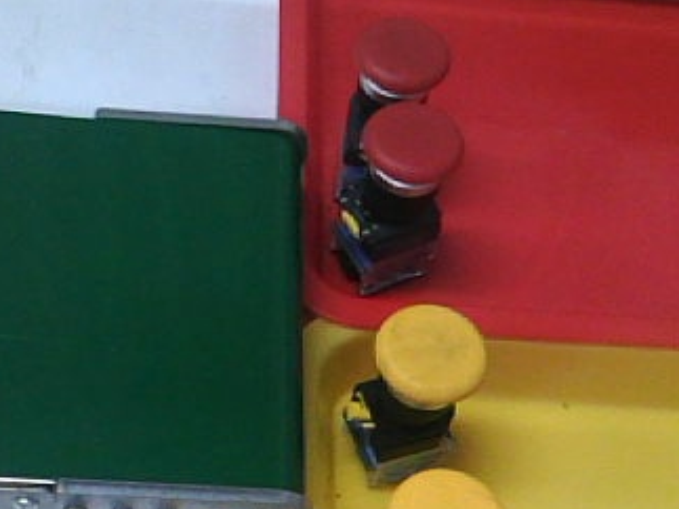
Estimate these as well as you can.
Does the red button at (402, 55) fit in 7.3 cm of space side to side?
yes
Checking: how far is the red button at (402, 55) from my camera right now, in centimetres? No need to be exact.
I'd estimate 40 cm.
